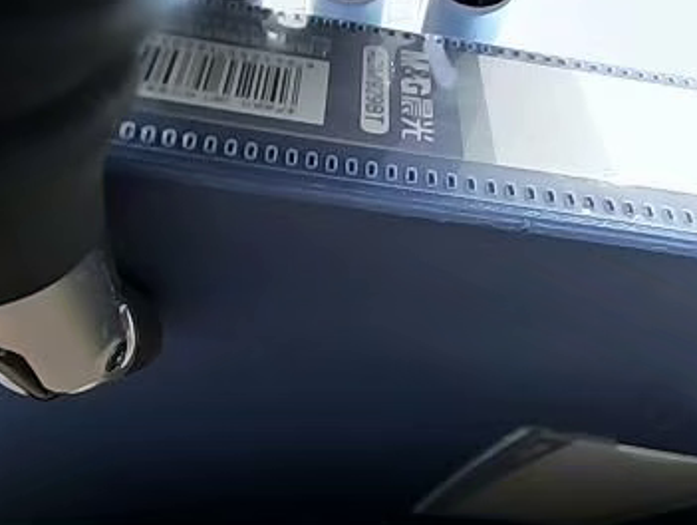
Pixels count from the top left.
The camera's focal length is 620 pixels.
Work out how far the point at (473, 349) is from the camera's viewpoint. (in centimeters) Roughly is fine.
12

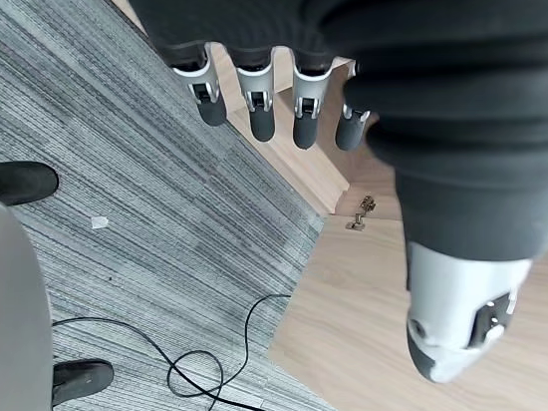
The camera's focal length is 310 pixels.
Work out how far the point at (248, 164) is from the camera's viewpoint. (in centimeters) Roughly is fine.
76

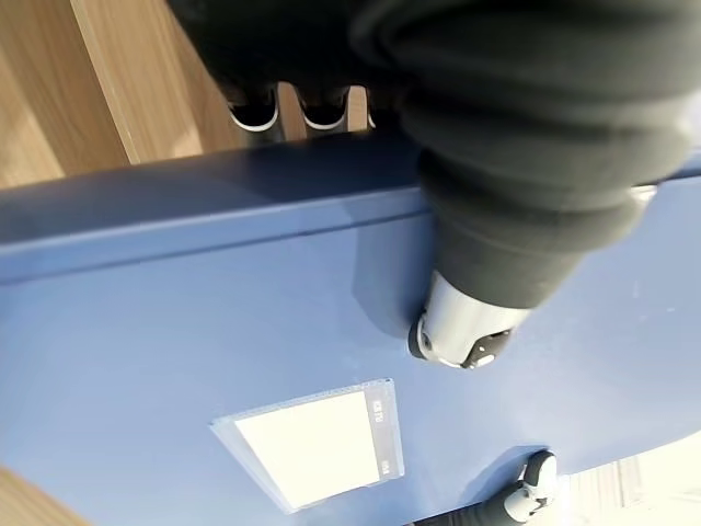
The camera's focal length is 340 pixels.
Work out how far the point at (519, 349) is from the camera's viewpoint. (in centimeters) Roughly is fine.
12

